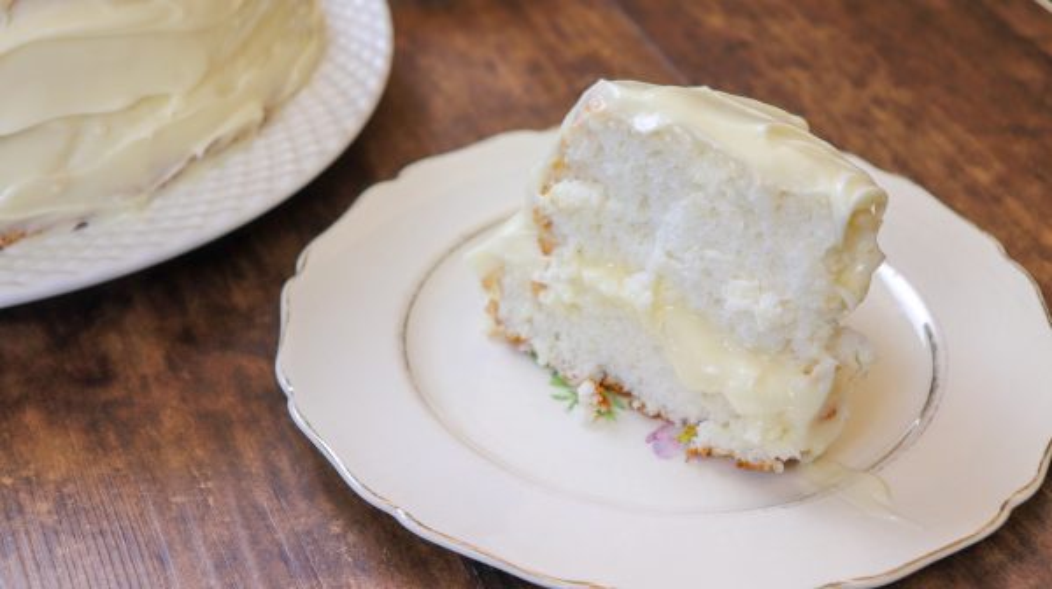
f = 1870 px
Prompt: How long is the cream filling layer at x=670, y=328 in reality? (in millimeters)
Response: 88mm

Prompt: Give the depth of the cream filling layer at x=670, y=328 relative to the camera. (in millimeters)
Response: 448mm

